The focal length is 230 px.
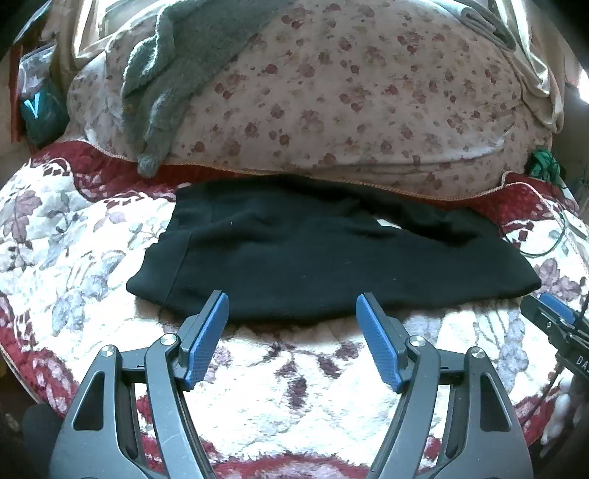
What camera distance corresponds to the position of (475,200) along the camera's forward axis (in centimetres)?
38.3

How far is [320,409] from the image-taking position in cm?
13.7

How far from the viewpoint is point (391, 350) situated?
0.070m

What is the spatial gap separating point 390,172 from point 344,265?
27.4 centimetres

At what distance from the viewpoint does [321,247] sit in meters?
0.240

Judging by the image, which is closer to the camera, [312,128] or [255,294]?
[255,294]

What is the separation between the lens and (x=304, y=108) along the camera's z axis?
1.238 feet

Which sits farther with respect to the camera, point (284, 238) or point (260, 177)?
point (260, 177)

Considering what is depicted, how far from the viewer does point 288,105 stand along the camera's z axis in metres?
0.378

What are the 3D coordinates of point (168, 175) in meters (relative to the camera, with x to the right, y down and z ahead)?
(-0.248, -0.132, 0.396)

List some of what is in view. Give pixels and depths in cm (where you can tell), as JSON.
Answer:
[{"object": "floral blanket", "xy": [74, 240]}, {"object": "floral pillow", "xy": [350, 92], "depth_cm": 36.9}, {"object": "black pants", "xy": [313, 254], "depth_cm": 23.2}, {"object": "grey towel", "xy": [177, 74], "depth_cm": 32.8}]

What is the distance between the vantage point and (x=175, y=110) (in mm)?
357

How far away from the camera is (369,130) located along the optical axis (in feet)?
1.239

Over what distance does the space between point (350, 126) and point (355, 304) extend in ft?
1.106

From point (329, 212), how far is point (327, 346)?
18.0cm

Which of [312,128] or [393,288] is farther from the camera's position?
[312,128]

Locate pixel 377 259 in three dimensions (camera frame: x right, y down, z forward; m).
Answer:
(0.091, 0.020, 0.229)

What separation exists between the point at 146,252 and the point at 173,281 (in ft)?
0.173
